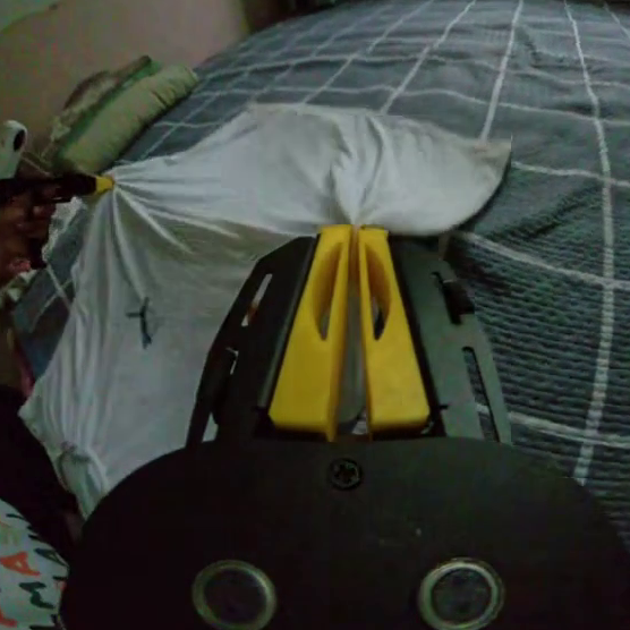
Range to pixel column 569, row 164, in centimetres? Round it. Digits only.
29
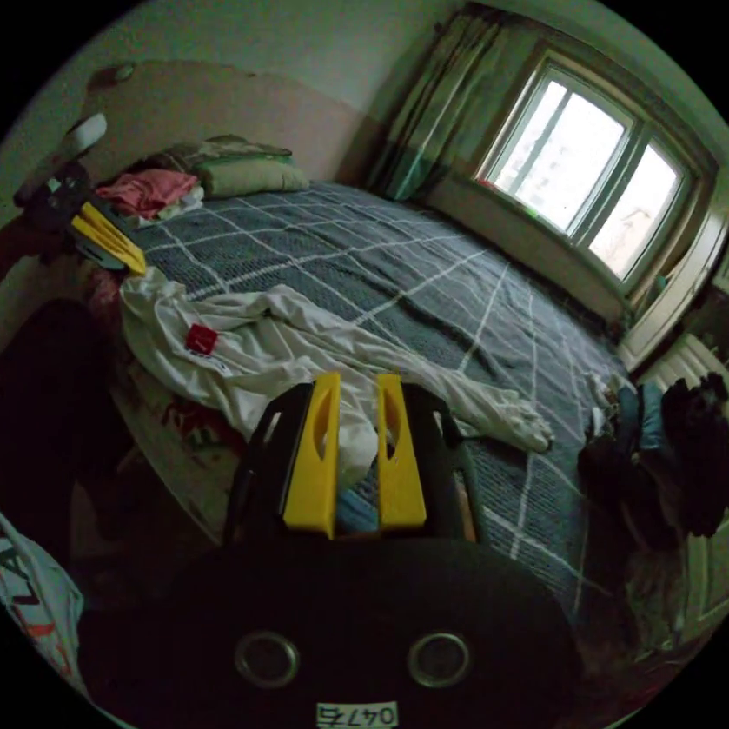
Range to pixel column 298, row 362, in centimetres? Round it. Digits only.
27
